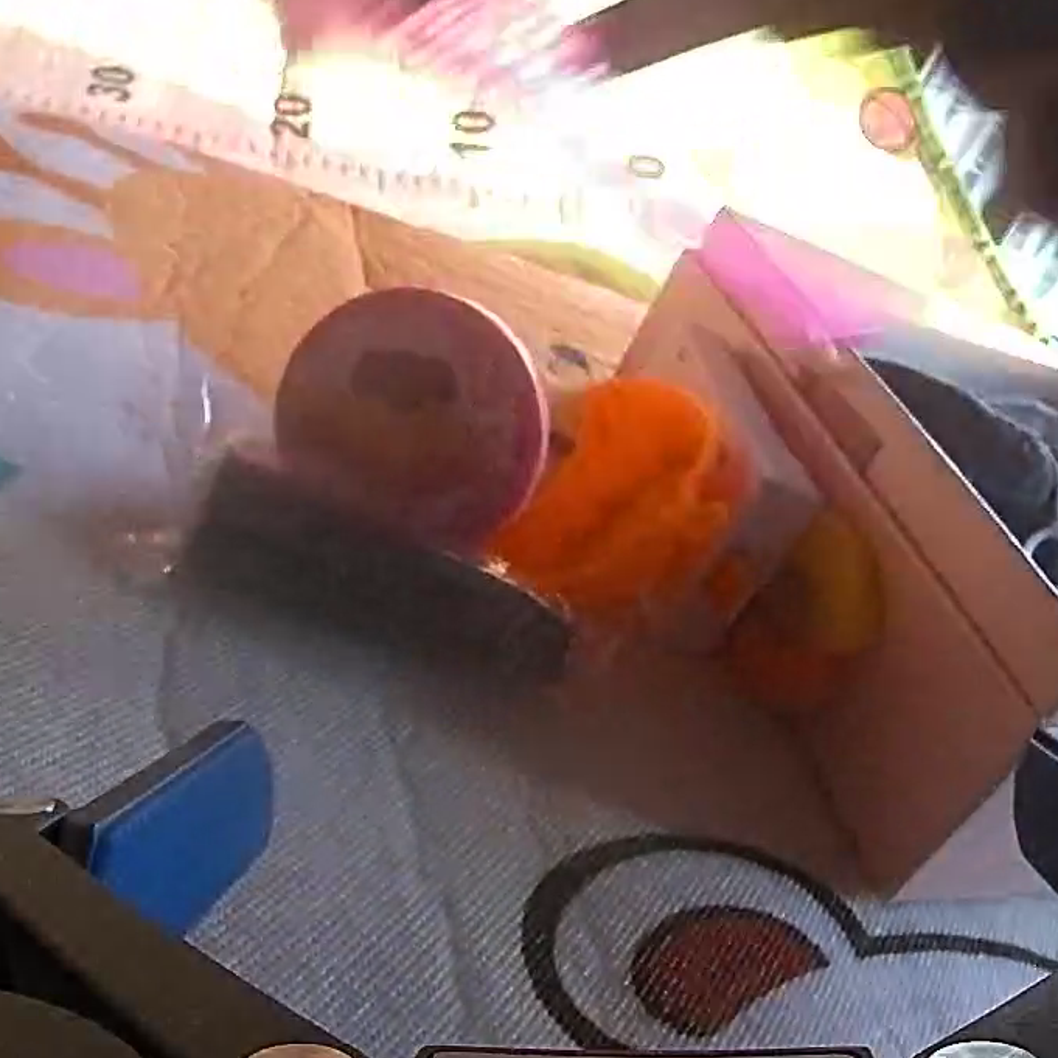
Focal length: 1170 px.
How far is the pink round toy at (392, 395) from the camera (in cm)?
23.4
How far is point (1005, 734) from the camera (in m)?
0.203
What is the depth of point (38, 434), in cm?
20.2
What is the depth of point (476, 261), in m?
0.398
